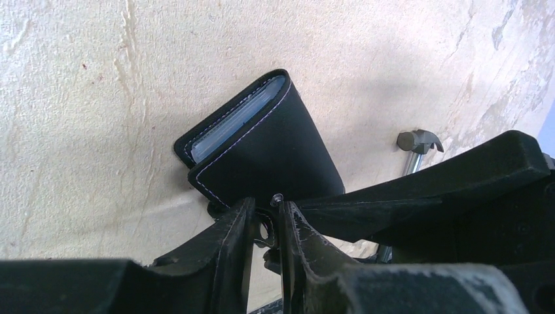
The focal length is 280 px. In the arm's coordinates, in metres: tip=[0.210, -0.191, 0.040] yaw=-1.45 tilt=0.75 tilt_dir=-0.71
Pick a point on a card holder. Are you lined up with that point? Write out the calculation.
Card holder: pixel (253, 153)
Spot straight below the gripper: (254, 195)
Error right in the image ~ -0.001 m
Error up in the image ~ 0.026 m
Image right, in the arm's axes = (cos(yaw), sin(yaw)) = (cos(-1.45), sin(-1.45)) = (0.121, -0.993)
Image up, in the arm's axes = (-sin(yaw), cos(yaw)) = (0.993, 0.121)
Move = error right * image right + error up * image up = -0.001 * (0.121, -0.993) + 0.026 * (0.993, 0.121) = (0.026, 0.004) m
Target = tip + move = (0.210, -0.191) + (0.026, 0.004) = (0.236, -0.187) m
Distance to move = sqrt(0.026**2 + 0.004**2) = 0.026 m
Lined up (within 0.02 m)? 0.026 >= 0.02, so no
